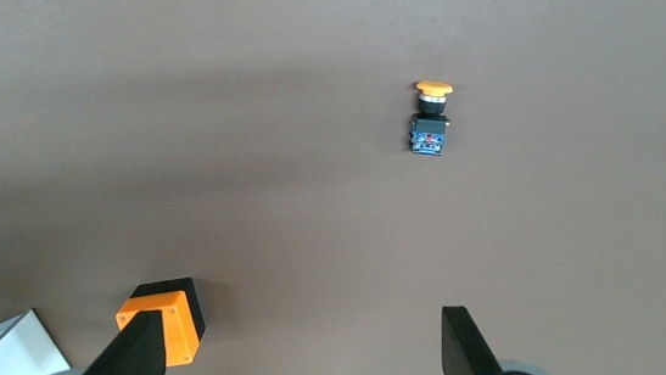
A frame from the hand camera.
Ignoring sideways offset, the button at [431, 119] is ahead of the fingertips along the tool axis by 36 cm.
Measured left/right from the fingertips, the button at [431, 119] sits 12 cm to the right.
